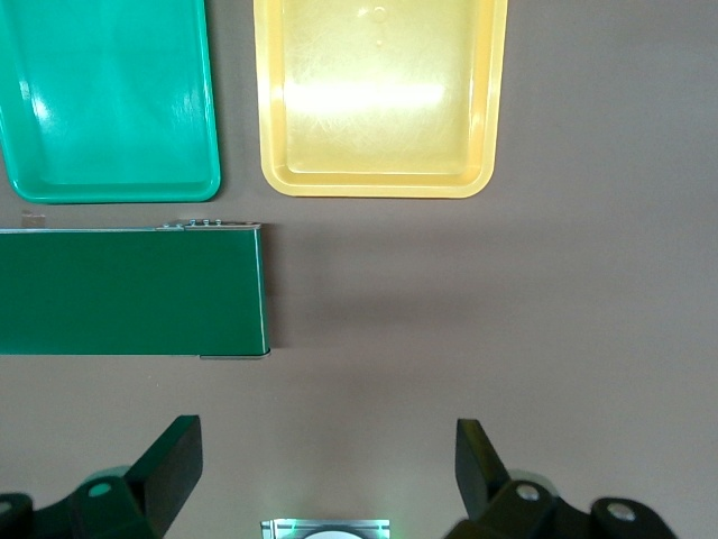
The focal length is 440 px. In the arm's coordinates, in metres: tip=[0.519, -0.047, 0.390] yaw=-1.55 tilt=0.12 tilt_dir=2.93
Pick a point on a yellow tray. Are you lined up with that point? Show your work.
Yellow tray: pixel (381, 94)
Spot straight below the gripper: (358, 245)
Offset right in the picture ≈ 0.029 m
Offset up in the picture ≈ 0.176 m
Picture right, in the arm's axes = (cos(yaw), sin(yaw)) = (cos(-1.55), sin(-1.55)) = (0.021, -1.000)
Picture up, in the arm's axes = (-sin(yaw), cos(yaw)) = (1.000, 0.021)
Move = offset right × picture right + offset up × picture up = 0.029 × (0.021, -1.000) + 0.176 × (1.000, 0.021) = (0.177, -0.025) m
Target = tip + move = (0.519, -0.047) + (0.177, -0.025) = (0.696, -0.072) m
Distance to move = √(0.177² + (-0.025)²) = 0.179 m
Lined up (within 0.02 m)? 0.179 ≥ 0.02, so no
